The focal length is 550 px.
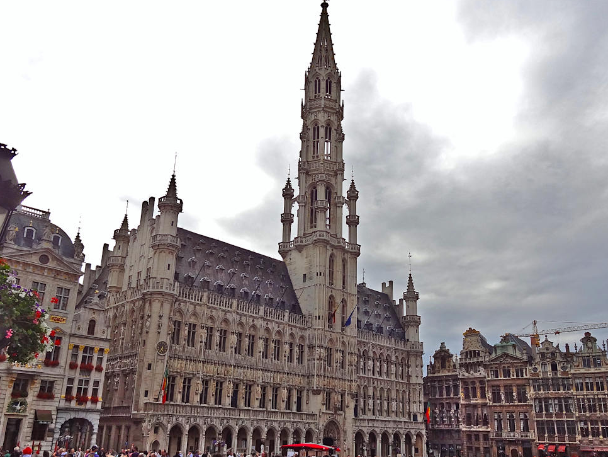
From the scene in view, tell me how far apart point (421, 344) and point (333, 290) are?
19.6 m

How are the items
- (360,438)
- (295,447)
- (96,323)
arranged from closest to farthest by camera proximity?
(295,447) < (96,323) < (360,438)

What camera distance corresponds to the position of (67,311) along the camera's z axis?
41.9 metres

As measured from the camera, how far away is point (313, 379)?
59075 millimetres

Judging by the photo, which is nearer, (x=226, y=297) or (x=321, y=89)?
(x=226, y=297)

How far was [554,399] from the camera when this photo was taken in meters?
68.2

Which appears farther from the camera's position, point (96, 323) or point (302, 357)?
point (302, 357)

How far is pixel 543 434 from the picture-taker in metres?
67.7

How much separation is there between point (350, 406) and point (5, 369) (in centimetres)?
3730

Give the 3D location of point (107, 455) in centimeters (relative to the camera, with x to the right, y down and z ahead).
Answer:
(-1025, 1182, 2816)

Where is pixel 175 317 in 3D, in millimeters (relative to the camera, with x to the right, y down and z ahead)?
(-11854, 8206, 50248)

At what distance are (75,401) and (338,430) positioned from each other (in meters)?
30.1

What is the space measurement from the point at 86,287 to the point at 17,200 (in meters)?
58.7

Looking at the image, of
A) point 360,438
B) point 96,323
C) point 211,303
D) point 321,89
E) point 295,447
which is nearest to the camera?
point 295,447

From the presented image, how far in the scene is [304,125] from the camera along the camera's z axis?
7599 centimetres

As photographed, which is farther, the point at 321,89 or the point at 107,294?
the point at 321,89

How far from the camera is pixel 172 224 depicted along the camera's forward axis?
172 ft

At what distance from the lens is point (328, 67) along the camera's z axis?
7864 centimetres

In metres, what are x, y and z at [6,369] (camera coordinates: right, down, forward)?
(-20.39, 9.69, 37.47)

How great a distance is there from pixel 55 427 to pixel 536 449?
188ft

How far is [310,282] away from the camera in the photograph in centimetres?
6471

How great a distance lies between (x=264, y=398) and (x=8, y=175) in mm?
51306

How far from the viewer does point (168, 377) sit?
48296 millimetres
